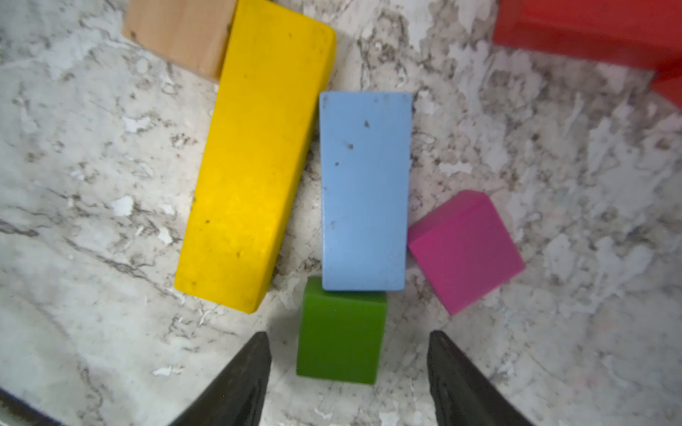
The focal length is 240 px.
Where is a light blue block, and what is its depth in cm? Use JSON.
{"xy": [366, 121], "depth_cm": 7.4}
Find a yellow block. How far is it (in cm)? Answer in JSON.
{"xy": [280, 48], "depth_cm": 7.2}
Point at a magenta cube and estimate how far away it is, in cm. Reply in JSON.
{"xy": [460, 244], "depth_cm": 7.9}
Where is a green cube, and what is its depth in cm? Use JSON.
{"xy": [344, 317], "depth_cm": 8.3}
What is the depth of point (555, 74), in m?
0.09
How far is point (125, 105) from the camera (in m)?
0.09
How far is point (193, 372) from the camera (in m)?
0.10
